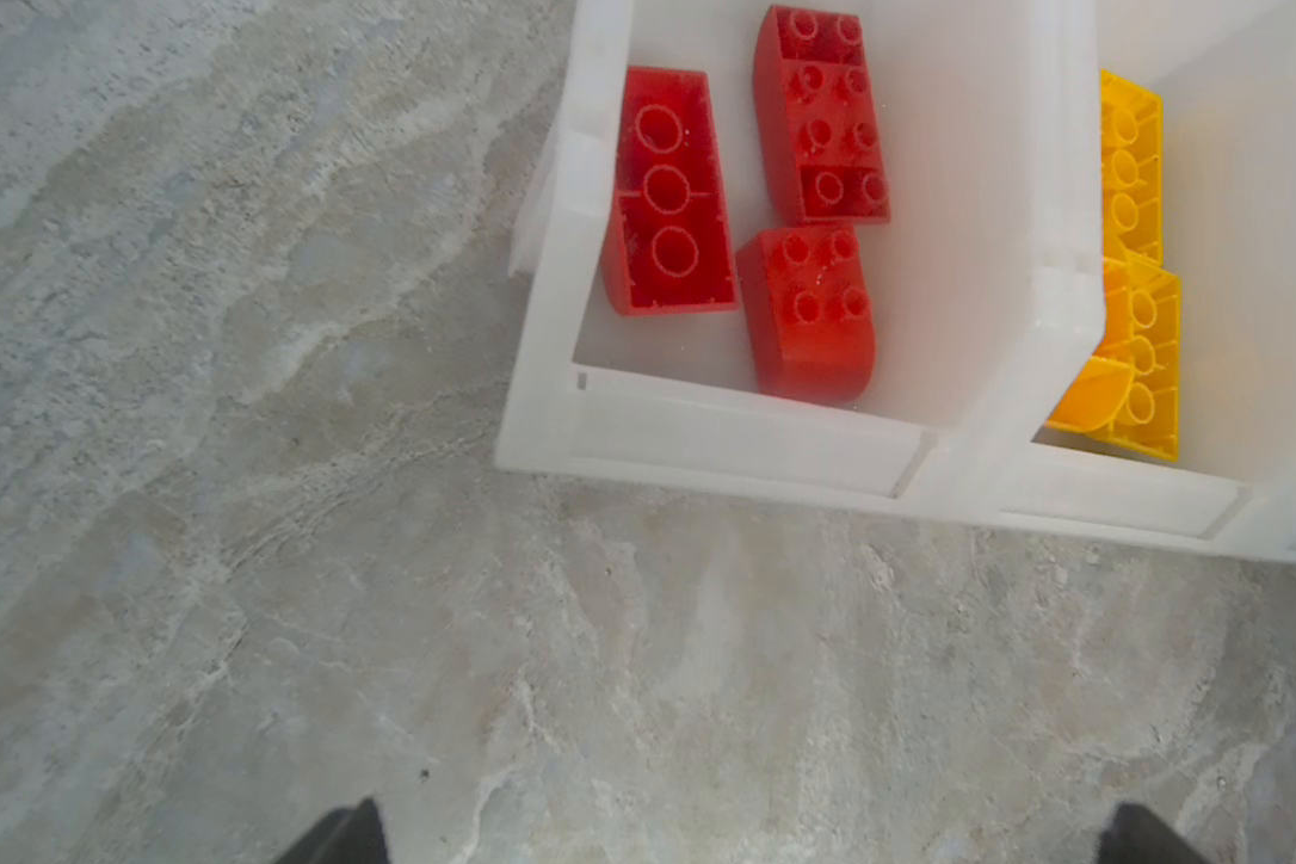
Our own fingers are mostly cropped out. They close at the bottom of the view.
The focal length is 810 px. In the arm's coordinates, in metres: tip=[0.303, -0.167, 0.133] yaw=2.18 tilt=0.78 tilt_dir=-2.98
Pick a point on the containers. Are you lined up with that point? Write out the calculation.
Containers: at (729, 438)
Where the gripper would land if lowered straight down: (540, 712)
Offset right in the image ≈ 0.034 m
Offset up in the image ≈ 0.061 m
Image right, in the arm's axes = (cos(yaw), sin(yaw)) = (cos(2.18), sin(2.18)) = (-0.572, 0.820)
Image up, in the arm's axes = (-sin(yaw), cos(yaw)) = (-0.820, -0.572)
Move = offset right · image right + offset up · image up = 0.034 · (-0.572, 0.820) + 0.061 · (-0.820, -0.572) = (-0.069, -0.007) m
Goal = tip + move = (0.303, -0.167) + (-0.069, -0.007) = (0.234, -0.174) m
Length of the move = √((-0.069)² + (-0.007)²) = 0.069 m
Lined up (within 0.02 m)? 0.069 ≥ 0.02, so no
